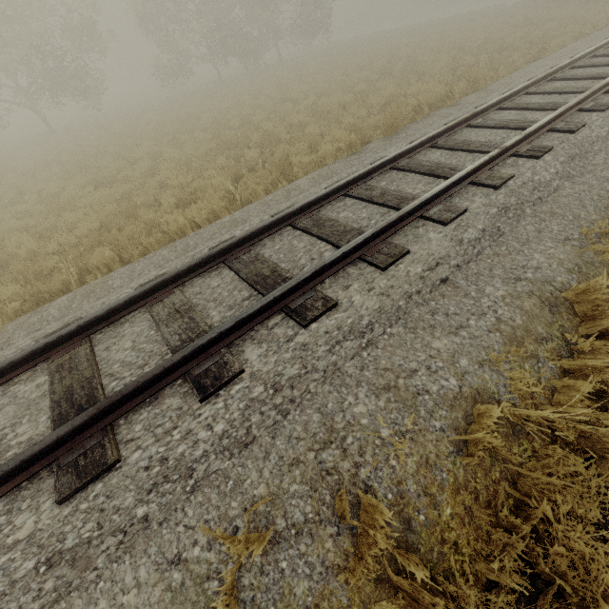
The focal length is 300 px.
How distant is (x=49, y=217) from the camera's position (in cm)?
910

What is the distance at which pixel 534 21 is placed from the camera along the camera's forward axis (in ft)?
54.7

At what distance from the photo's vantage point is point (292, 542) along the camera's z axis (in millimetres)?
2049

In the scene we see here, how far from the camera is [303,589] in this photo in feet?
6.25

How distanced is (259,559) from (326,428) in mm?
964

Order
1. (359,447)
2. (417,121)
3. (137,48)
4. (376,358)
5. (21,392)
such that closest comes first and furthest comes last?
1. (359,447)
2. (376,358)
3. (21,392)
4. (417,121)
5. (137,48)

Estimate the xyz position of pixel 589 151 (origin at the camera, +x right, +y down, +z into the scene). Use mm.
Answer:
(4643, -2488, 4961)

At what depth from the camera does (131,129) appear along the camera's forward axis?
58.5 feet

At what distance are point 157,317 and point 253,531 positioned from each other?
2639 millimetres

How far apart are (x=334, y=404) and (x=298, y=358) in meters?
0.57

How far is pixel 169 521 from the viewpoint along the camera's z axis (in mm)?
2266

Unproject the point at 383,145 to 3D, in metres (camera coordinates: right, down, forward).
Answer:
(1.92, -3.84, 7.34)

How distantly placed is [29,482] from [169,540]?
141cm

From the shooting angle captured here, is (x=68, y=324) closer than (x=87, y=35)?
Yes

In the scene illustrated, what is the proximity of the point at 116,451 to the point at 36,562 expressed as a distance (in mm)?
772

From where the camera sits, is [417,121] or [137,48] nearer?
[417,121]

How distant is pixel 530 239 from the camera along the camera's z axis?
3.78 m

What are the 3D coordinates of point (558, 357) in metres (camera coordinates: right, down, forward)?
(2.35, 0.49, 2.83)

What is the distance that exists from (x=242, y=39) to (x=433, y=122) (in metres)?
27.2

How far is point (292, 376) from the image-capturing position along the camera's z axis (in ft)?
9.43

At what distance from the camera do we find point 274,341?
3176mm

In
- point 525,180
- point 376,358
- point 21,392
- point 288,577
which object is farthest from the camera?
point 525,180
